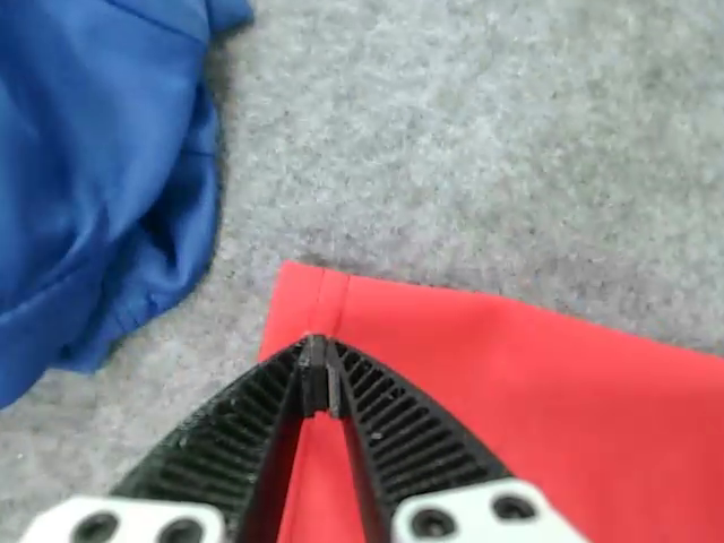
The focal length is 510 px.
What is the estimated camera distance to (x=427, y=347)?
14.1cm

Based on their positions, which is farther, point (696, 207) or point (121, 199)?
point (696, 207)

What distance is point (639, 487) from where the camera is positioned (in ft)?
0.477

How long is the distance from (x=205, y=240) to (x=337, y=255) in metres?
0.036

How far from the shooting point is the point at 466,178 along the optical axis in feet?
0.474

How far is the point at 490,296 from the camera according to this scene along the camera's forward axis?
13.9 centimetres

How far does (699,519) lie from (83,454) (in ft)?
0.577

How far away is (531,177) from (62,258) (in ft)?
0.394

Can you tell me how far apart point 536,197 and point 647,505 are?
0.092m

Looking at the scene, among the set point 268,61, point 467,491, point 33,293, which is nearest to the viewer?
point 467,491

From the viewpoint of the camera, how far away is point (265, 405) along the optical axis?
0.103 m

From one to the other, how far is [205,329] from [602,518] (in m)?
0.124

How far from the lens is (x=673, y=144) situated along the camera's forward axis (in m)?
0.147

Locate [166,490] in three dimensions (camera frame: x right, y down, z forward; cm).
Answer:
(-2.8, 3.4, 8.0)

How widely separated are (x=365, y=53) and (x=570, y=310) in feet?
0.305

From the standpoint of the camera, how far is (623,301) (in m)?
0.150

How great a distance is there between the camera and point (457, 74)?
0.466ft

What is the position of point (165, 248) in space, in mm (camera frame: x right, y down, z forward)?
(-49, -5, 136)

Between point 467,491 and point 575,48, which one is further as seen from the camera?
point 575,48

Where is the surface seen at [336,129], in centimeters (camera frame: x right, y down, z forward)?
(-0.4, -3.8, 14.2)

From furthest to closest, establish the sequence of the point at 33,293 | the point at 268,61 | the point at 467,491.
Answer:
the point at 268,61 → the point at 33,293 → the point at 467,491

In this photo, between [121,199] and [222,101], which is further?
[222,101]

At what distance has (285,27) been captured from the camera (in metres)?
0.139
